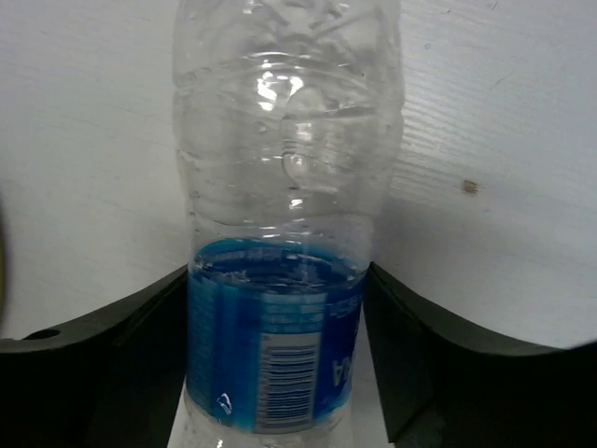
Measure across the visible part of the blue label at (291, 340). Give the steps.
True size ≈ 5.0 cm
Endpoints: (189, 329), (353, 347)
Size in the image = √((353 - 189)² + (347 - 329)²) = 165 px
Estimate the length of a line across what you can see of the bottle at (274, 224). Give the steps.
True size ≈ 7.5 cm
Endpoints: (190, 224), (373, 224)
Size in the image = 373 - 190 = 183 px
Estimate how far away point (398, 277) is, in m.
0.151
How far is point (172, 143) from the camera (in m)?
0.150
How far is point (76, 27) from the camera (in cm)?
14.5
